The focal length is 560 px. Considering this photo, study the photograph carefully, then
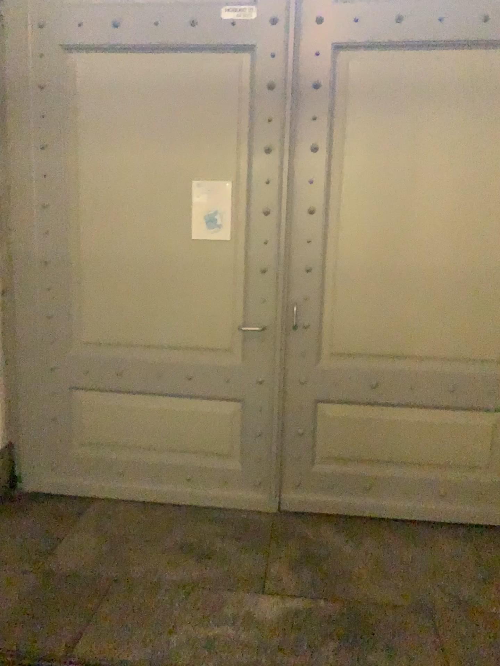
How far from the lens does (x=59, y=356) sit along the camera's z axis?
10.4ft

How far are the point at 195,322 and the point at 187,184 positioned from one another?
0.73 meters

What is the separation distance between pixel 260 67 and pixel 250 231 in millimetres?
815

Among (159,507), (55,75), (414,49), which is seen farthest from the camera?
(159,507)

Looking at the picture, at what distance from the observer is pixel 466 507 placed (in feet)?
9.98

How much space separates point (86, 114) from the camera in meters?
2.95

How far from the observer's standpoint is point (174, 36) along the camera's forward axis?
2.83 meters

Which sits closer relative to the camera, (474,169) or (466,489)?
(474,169)

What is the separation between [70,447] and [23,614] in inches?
42.0

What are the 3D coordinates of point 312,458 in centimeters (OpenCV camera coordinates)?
(35, 74, 311)

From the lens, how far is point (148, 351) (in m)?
3.10

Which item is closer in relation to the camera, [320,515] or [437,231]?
[437,231]

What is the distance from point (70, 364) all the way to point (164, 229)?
0.94 m

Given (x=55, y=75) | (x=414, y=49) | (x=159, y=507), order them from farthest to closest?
(x=159, y=507) → (x=55, y=75) → (x=414, y=49)

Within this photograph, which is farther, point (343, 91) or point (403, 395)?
point (403, 395)

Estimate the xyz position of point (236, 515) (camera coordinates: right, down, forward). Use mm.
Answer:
(-67, 1053, 3100)

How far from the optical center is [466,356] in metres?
2.94

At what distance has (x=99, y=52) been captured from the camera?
289 centimetres

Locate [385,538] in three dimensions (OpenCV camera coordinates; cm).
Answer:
(71, 112, 292)

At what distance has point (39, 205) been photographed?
3.04 meters

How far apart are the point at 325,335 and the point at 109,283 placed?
3.99ft

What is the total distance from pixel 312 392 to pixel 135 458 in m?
1.08

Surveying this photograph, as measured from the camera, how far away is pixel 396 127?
9.22ft
